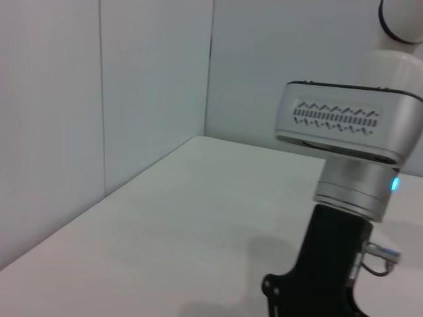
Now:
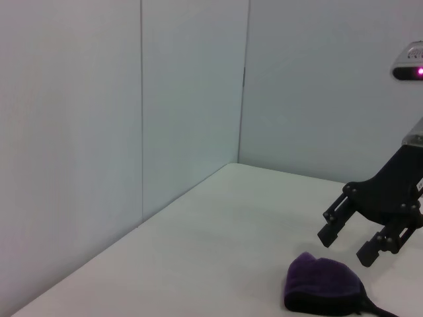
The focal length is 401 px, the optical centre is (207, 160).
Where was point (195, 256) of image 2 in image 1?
[160, 231]
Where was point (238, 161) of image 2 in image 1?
[204, 134]
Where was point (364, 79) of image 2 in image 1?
[330, 51]
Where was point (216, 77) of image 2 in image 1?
[181, 46]
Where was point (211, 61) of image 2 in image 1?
[176, 29]
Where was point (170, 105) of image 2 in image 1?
[132, 75]
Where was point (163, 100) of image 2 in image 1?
[125, 69]
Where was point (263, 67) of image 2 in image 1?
[230, 36]
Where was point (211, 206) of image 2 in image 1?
[176, 180]
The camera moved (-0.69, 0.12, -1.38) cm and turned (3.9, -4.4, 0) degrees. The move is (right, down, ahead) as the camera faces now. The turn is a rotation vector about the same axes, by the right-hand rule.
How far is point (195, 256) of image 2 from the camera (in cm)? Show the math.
Same point in image 1: (160, 231)
Lens distortion: small
Corrected for the turn = (160, 231) rotated by (-3.9, 4.4, 0) degrees = (191, 259)
Shift in x = 191 − 195 = -4 px, too small to triangulate
Depth ≈ 58.8 cm
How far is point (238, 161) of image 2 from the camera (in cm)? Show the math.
Same point in image 1: (204, 134)
Lens distortion: small
Corrected for the turn = (204, 134) rotated by (-3.9, 4.4, 0) degrees = (235, 161)
Shift in x = 235 − 238 = -3 px, too small to triangulate
Depth ≈ 102.1 cm
